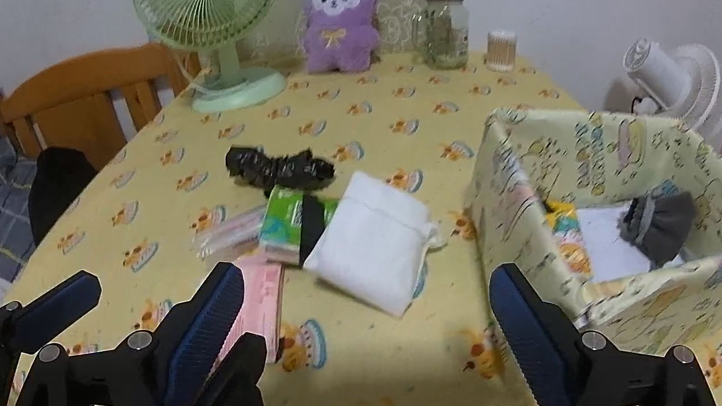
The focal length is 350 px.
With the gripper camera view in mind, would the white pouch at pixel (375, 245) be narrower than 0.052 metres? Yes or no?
No
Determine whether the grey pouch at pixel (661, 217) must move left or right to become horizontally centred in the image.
Left
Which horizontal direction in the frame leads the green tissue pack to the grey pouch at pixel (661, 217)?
Right
